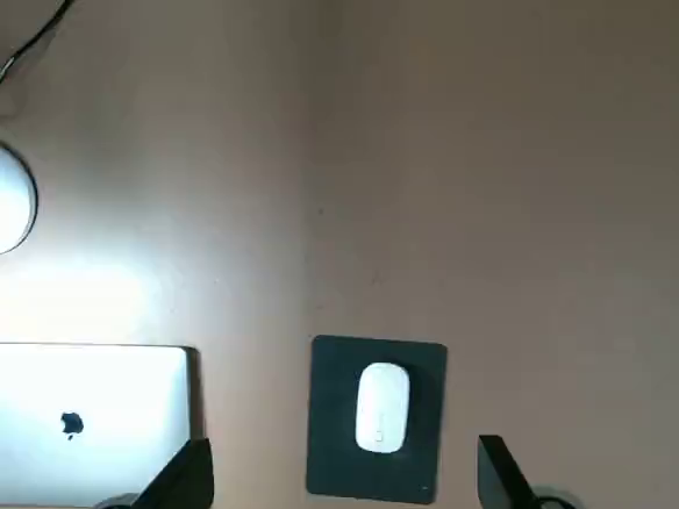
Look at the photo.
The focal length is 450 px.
**Question:** how far till the fingertips are even with the mouse seen at (384, 395)
(in millimetres) Return JSON.
**Answer:** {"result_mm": 359}

**Question:** Give the lateral move that would center the gripper on the mouse seen at (384, 395). (in millimetres) Return JSON. Positive means right.
**Answer:** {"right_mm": 20}

